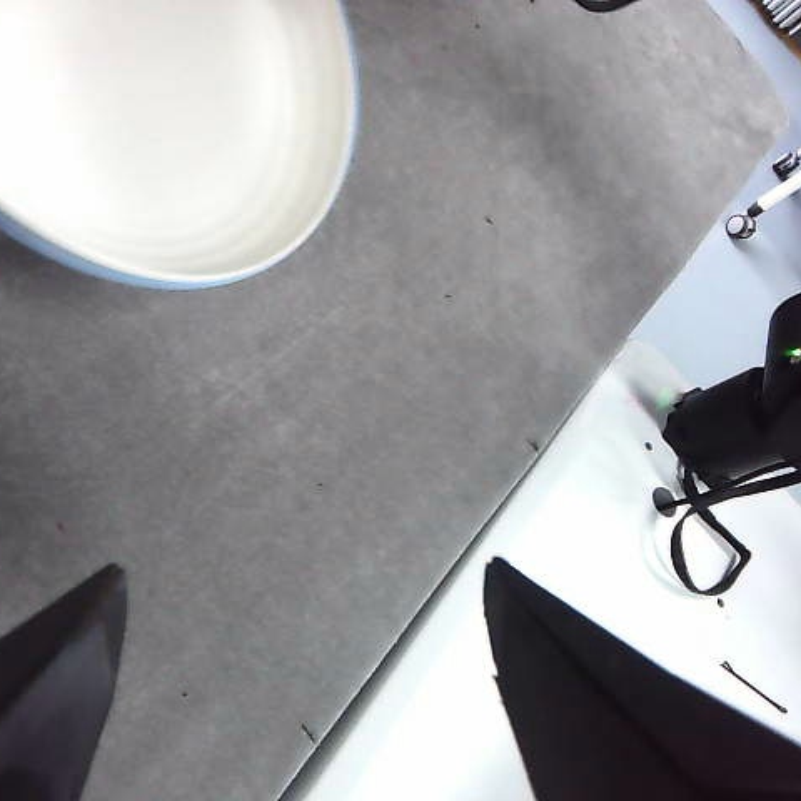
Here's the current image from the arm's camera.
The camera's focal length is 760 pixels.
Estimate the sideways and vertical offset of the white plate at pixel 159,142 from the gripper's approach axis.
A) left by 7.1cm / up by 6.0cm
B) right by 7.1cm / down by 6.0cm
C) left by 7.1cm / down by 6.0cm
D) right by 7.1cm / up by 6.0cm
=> A
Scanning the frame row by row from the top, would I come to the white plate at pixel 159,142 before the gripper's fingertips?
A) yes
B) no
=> A
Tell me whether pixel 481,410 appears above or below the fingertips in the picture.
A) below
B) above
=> B
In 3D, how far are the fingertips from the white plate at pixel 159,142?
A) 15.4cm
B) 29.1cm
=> B
